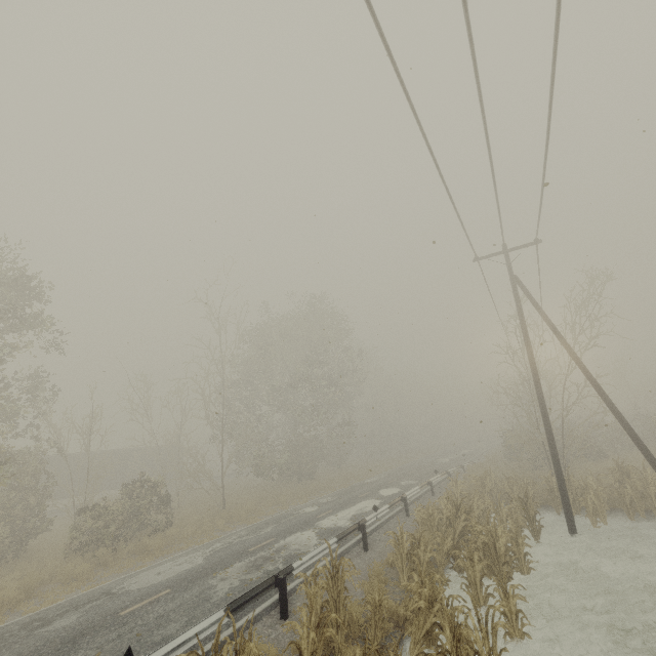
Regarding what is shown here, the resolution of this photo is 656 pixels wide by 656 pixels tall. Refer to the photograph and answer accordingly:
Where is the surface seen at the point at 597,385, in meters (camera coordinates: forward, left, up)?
(13.05, -10.70, -2.30)

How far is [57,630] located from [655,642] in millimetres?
14251

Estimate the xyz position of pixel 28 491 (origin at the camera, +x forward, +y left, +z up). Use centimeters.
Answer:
(1759, 1608, -877)

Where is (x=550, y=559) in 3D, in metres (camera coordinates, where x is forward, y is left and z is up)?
(11.14, -7.57, -7.85)

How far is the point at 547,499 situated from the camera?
615 inches

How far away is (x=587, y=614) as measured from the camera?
809cm

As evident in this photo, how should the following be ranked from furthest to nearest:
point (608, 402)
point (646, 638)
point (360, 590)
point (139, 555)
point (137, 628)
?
point (139, 555) > point (608, 402) > point (360, 590) > point (137, 628) > point (646, 638)

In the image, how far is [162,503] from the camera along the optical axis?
1872cm

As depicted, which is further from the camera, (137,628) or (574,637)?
(137,628)

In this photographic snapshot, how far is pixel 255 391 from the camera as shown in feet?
106

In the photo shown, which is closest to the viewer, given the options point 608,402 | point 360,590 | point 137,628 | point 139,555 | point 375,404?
point 137,628

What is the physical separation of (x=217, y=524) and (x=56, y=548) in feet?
26.7

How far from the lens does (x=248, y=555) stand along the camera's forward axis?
12.9m

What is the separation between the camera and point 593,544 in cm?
1174

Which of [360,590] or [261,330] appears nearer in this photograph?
[360,590]

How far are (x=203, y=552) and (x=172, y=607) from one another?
5.08 m

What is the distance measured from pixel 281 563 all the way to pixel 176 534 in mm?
9885

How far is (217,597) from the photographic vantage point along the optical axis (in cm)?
966

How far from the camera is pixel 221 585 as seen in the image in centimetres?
1036

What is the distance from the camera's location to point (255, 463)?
90.0ft

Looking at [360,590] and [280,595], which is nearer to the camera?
[280,595]
